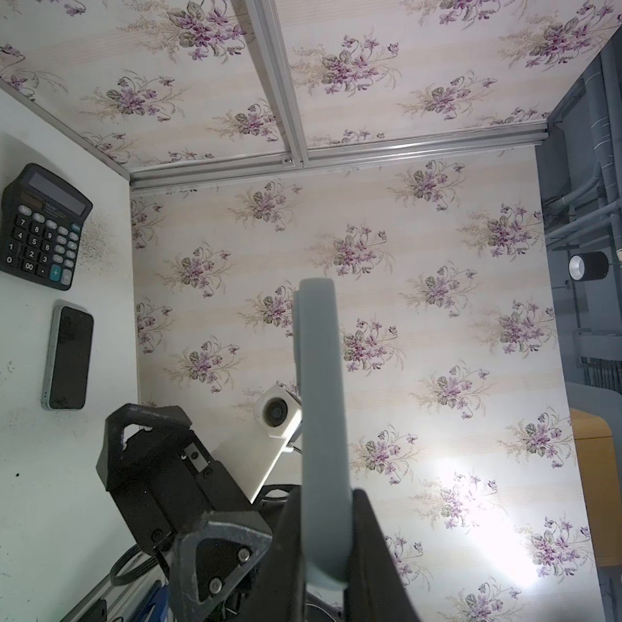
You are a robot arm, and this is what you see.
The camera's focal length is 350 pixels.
If the arm reached for the image centre instead of the black calculator near x=46, y=210, which way would it need to shift to reach the black calculator near x=46, y=210, right or left?
Answer: left
Scanning the photo bottom row first and moving up, which gets encountered later, the phone near x=70, y=344 or the black calculator near x=46, y=210?
Answer: the black calculator
In image coordinates where y increases downward, which object has the smaller y value: the phone near x=70, y=344 or the black calculator near x=46, y=210?
Answer: the black calculator
